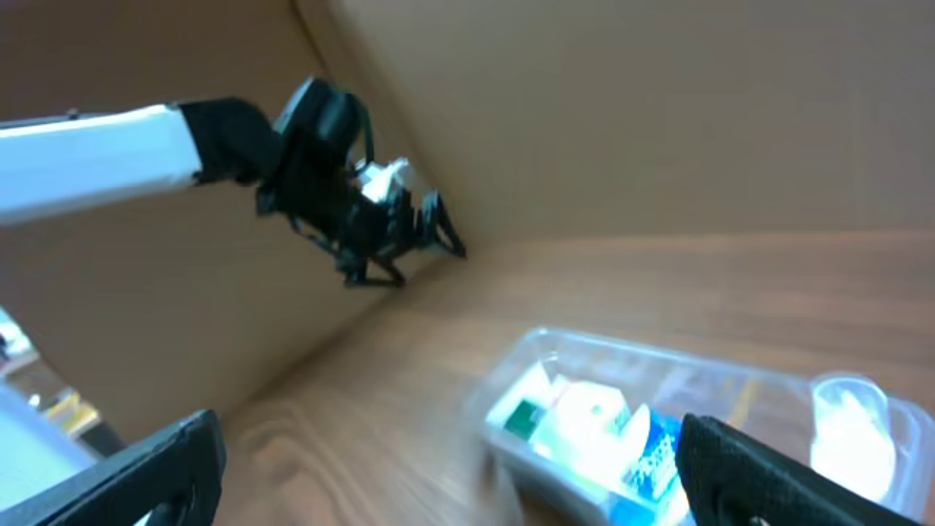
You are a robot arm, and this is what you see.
Prompt: Distance the end effector must still advance to draw level with the container located at [677, 382]?
Response: 10.9in

Prompt: How much do the fingers need to go left or right to get in line with the container located at [677, 382]?
Response: 7.6in right

